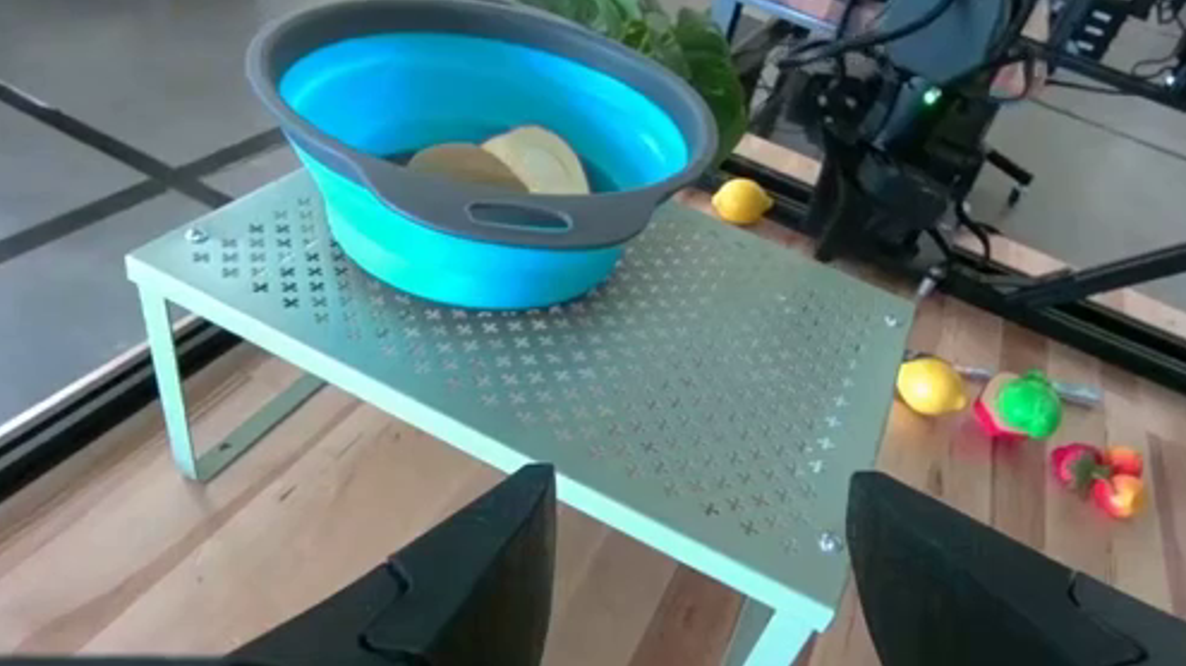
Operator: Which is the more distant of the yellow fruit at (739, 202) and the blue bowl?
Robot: yellow fruit
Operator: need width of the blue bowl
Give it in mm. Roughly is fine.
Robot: 164
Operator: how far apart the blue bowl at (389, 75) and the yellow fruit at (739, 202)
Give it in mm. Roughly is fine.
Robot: 422
